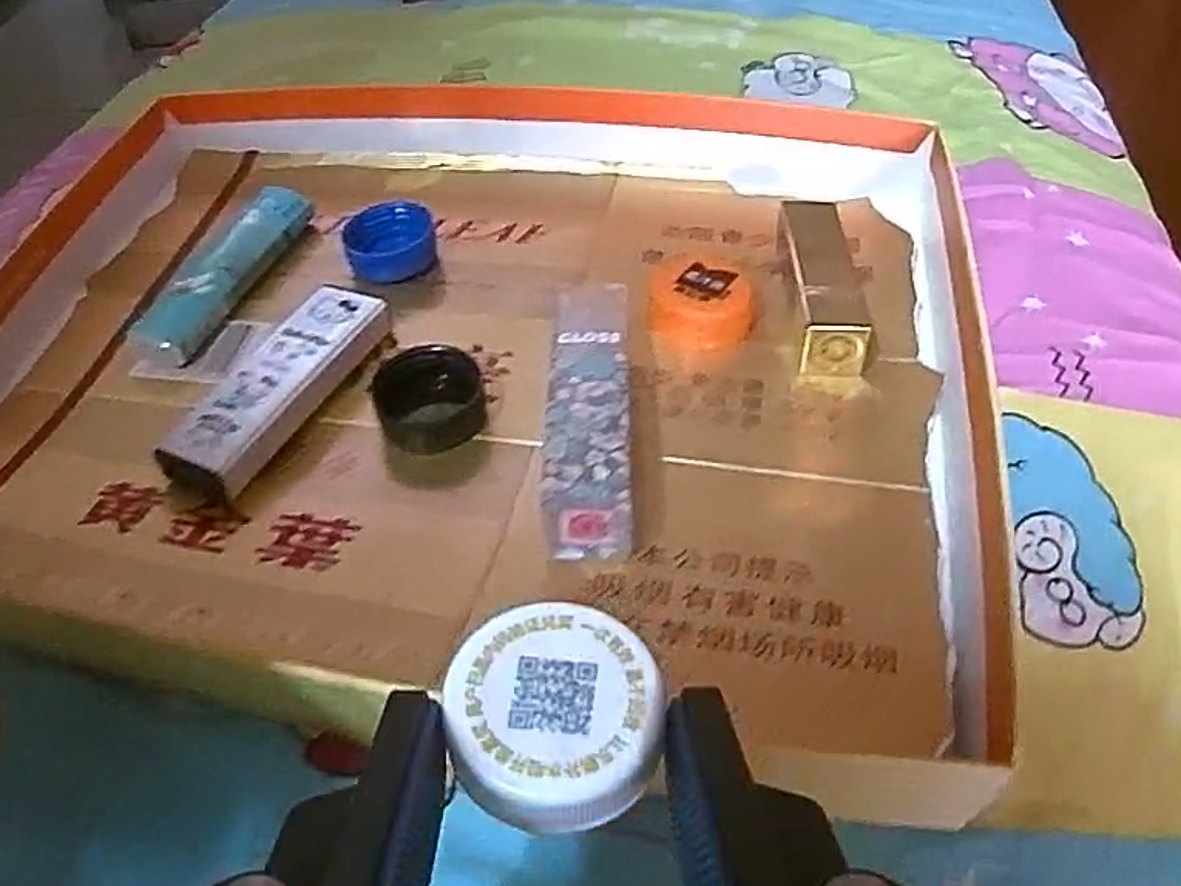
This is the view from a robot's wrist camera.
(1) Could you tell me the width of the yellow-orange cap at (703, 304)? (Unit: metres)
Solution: 0.030 m.
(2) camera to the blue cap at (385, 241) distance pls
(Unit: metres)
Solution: 0.301 m.
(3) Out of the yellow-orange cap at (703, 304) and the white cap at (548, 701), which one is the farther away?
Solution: The yellow-orange cap.
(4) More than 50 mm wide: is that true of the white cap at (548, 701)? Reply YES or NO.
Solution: NO.
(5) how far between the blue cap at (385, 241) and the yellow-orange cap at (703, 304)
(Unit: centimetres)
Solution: 11.0 cm.
